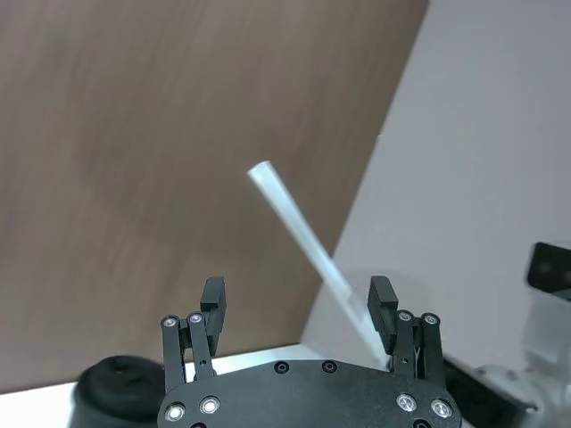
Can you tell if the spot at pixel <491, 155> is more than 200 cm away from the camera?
No
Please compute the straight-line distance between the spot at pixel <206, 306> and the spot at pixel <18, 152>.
About 28.8 cm
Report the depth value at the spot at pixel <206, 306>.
About 14.6 cm
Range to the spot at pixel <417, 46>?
About 81.4 cm
